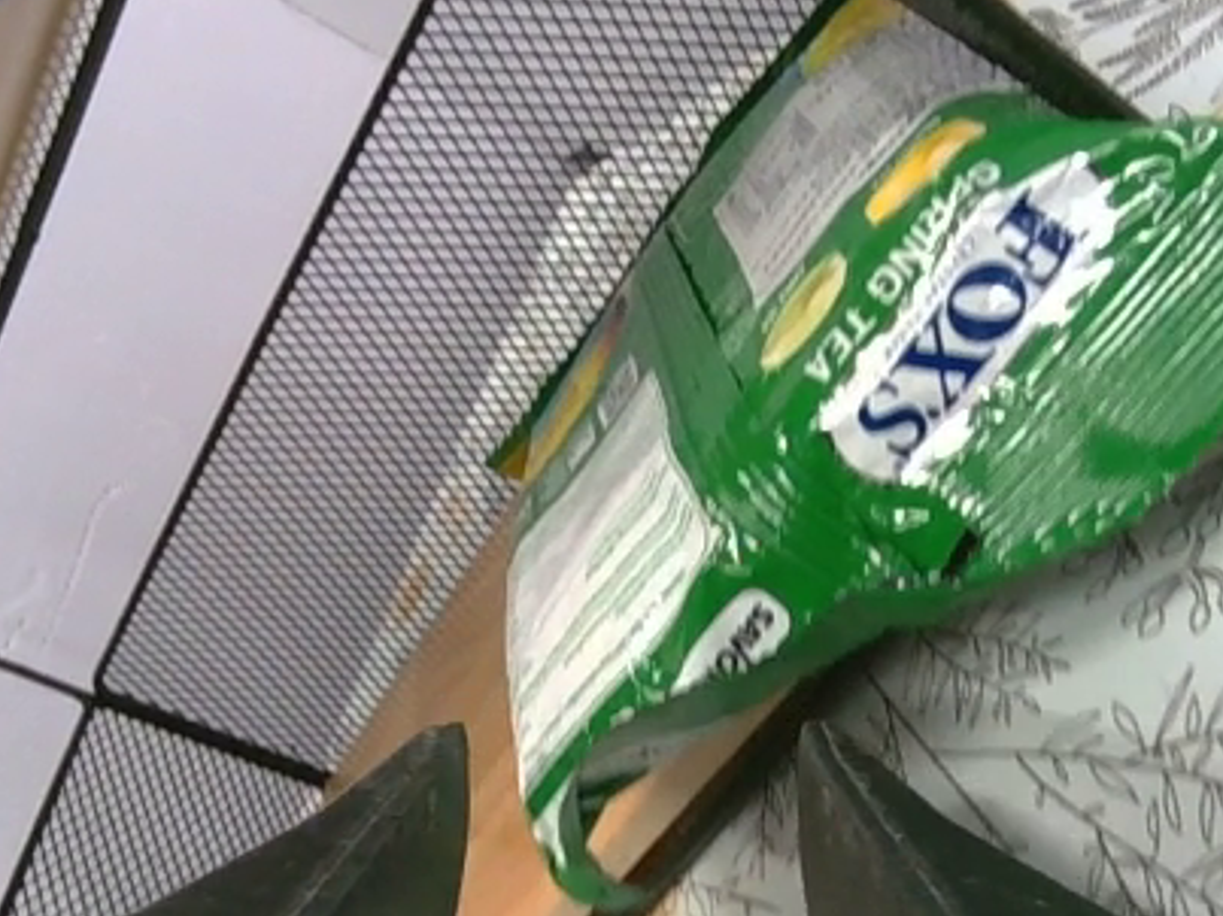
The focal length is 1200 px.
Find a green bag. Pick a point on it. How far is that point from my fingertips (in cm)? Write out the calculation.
Where the fingertips would meet: at (630, 755), depth ≈ 14.9 cm
Green bag: at (933, 329), depth ≈ 14.3 cm
Ahead = object depth − fingertip depth = 14.3 − 14.9 = -0.6 cm
Right of the fingertips ≈ 3.6 cm
Down from the fingertips ≈ -5.2 cm
Total distance = √(ahead² + right² + down²) = √((-0.6)² + 3.6² + (-5.2)²) = 6.4 cm
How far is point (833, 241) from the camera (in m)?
0.16
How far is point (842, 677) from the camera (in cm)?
19.7
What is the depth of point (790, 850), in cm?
19.1
